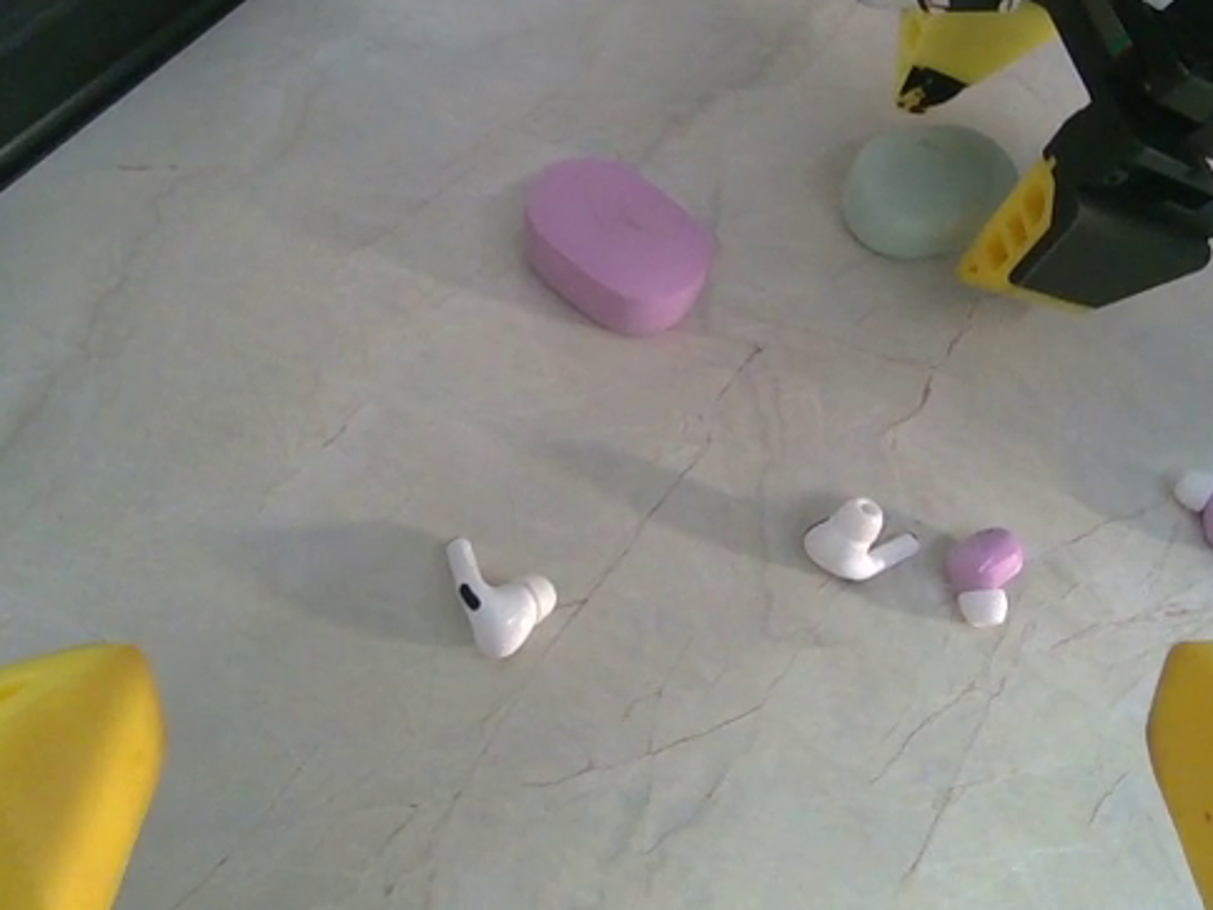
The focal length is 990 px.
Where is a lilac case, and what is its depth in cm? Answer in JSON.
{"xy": [620, 244], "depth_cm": 28.6}
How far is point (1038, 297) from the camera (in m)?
0.295
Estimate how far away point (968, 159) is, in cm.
33.1
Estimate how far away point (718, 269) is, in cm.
31.9
